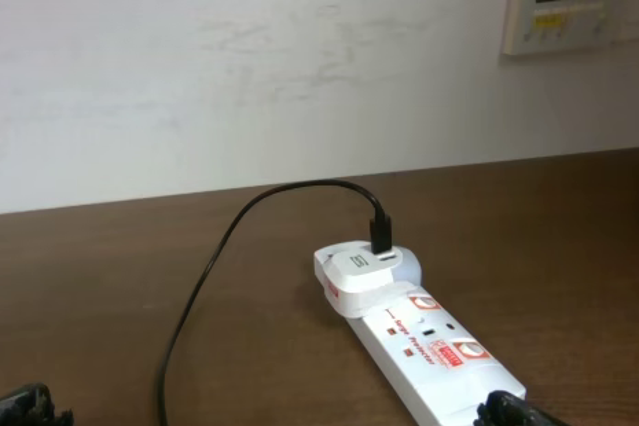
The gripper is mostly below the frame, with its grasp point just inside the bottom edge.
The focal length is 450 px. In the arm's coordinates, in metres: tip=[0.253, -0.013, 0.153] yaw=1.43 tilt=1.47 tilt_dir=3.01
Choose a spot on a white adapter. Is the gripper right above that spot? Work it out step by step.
White adapter: at (364, 268)
Where the gripper would land: below the picture
Offset right in the picture ≈ 0.057 m
Offset up in the picture ≈ 0.210 m
Picture right, in the arm's axes = (cos(yaw), sin(yaw)) = (cos(1.43), sin(1.43)) = (0.140, 0.990)
Picture up, in the arm's axes = (-sin(yaw), cos(yaw)) = (-0.990, 0.140)
Move = offset right × picture right + offset up × picture up = 0.057 × (0.140, 0.990) + 0.210 × (-0.990, 0.140) = (-0.200, 0.086) m
New position = tip + move = (0.253, -0.013) + (-0.200, 0.086) = (0.053, 0.073) m
Length of the move = √((-0.200)² + 0.086²) = 0.218 m
Lined up (within 0.02 m)? 0.218 ≥ 0.02, so no
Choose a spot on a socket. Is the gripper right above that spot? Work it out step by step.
Socket: at (434, 360)
Where the gripper would land: below the picture
Offset right in the picture ≈ 0.091 m
Offset up in the picture ≈ 0.146 m
Picture right, in the arm's axes = (cos(yaw), sin(yaw)) = (cos(1.43), sin(1.43)) = (0.140, 0.990)
Picture up, in the arm's axes = (-sin(yaw), cos(yaw)) = (-0.990, 0.140)
Move = offset right × picture right + offset up × picture up = 0.091 × (0.140, 0.990) + 0.146 × (-0.990, 0.140) = (-0.132, 0.111) m
New position = tip + move = (0.253, -0.013) + (-0.132, 0.111) = (0.121, 0.098) m
Length of the move = √((-0.132)² + 0.111²) = 0.172 m
Lined up (within 0.02 m)? 0.172 ≥ 0.02, so no
